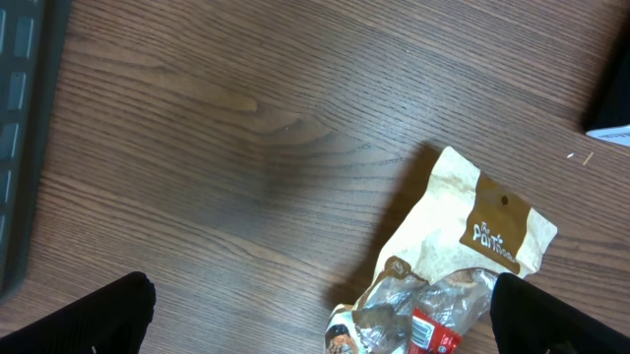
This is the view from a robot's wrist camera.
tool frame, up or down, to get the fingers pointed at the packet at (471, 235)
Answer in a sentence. In the gripper's frame, the vertical direction toward the packet at (471, 235) is down.
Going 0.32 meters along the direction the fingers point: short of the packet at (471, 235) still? No
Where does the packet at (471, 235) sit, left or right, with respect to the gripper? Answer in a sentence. The lateral correction needed for the packet at (471, 235) is to the right.
